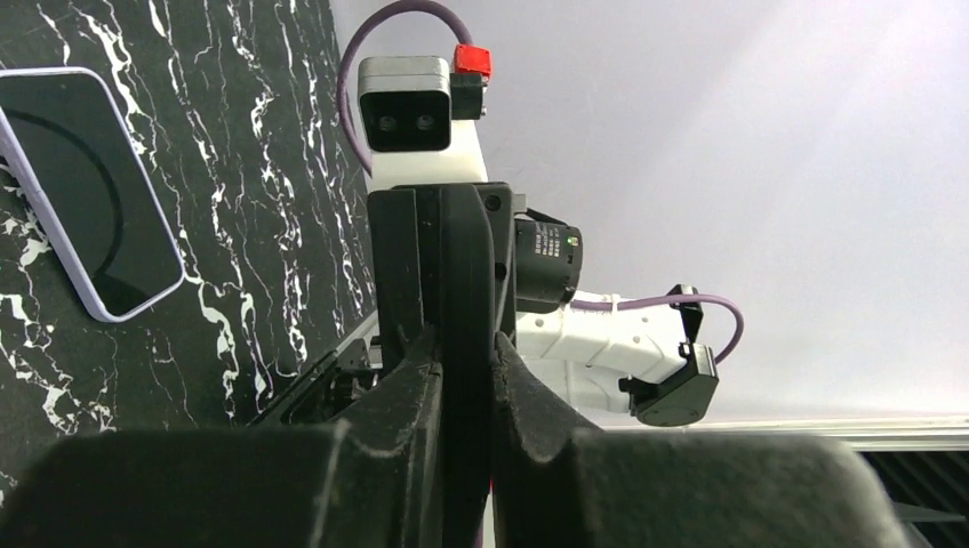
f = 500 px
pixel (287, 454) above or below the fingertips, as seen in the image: below
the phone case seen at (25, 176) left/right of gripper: left
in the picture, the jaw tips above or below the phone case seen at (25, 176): below
